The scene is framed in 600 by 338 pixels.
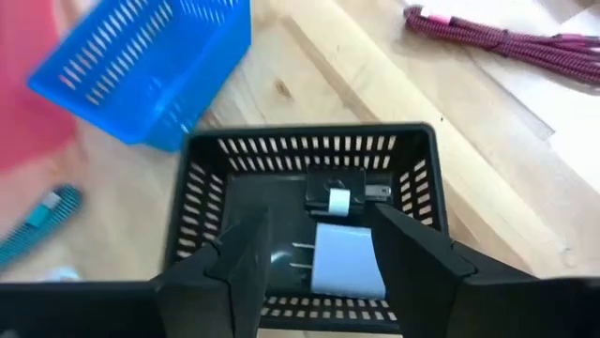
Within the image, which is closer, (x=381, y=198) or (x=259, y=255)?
(x=259, y=255)

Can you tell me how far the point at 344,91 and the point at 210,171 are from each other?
127 millimetres

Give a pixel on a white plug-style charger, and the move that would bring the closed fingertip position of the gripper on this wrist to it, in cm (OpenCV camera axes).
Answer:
(342, 258), offset (1.6, 3.7, 7.4)

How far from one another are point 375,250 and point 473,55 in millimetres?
227

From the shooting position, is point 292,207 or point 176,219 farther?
point 292,207

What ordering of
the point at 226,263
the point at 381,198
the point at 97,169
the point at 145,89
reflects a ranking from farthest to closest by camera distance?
the point at 145,89, the point at 97,169, the point at 381,198, the point at 226,263

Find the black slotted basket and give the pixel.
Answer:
[309, 234]

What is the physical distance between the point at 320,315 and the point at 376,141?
0.346 feet

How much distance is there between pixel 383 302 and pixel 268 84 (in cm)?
19.2

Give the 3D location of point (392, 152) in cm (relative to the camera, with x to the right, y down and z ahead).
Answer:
(6.1, -0.9, 20.1)

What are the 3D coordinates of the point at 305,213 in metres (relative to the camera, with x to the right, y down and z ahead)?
(0.004, 0.034, 0.220)

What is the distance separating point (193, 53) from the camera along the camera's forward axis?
0.286 m

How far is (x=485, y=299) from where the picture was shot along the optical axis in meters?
0.054

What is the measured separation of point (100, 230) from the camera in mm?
236

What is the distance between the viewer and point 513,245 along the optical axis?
0.201 meters

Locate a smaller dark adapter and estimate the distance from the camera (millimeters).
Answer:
[335, 191], 191 millimeters

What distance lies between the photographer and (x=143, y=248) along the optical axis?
0.228 meters

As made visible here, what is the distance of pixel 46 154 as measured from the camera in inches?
10.46

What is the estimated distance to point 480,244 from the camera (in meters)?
0.203

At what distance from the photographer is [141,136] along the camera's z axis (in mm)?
195
